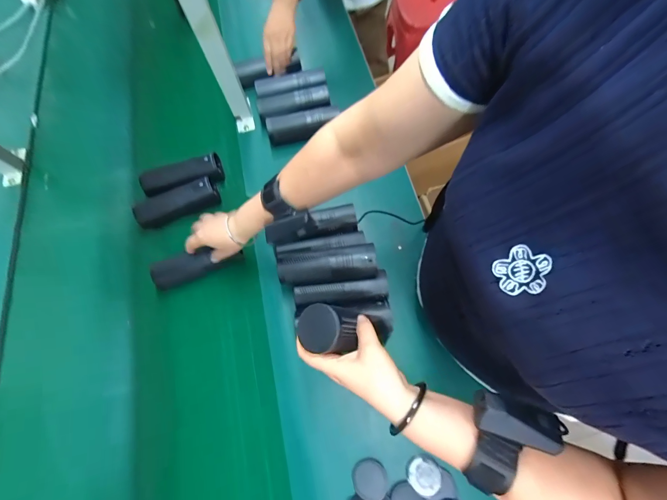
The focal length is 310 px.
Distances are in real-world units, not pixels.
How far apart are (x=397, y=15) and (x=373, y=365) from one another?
1686 mm

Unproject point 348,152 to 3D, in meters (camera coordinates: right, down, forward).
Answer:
(0.018, -0.116, 0.365)

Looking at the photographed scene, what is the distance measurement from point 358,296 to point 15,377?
62.9 centimetres

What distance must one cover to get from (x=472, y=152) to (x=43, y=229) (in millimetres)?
843

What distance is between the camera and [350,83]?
1.13 meters

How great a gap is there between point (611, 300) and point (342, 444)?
22.48 inches

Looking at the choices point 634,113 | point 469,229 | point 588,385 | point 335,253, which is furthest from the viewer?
point 335,253

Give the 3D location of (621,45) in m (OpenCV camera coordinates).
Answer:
(0.153, -0.109, 0.164)

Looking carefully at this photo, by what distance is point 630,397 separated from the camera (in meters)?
0.17

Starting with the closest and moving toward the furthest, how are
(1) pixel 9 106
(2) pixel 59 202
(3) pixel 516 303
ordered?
(3) pixel 516 303 < (2) pixel 59 202 < (1) pixel 9 106

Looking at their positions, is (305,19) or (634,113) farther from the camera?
(305,19)

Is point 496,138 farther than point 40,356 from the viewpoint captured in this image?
No

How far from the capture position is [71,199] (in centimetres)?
70.1

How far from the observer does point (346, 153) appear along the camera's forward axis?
1.207ft

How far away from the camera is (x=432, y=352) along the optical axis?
23.29 inches

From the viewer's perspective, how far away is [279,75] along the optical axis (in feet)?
2.38

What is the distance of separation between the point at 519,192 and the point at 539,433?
19.8 centimetres

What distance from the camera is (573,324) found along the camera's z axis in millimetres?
186

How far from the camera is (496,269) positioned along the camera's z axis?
232mm

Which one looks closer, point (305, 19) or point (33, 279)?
point (33, 279)

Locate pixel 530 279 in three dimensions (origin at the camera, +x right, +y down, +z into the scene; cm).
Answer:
(13.7, 2.1, 21.5)

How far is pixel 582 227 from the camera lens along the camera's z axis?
0.613 feet
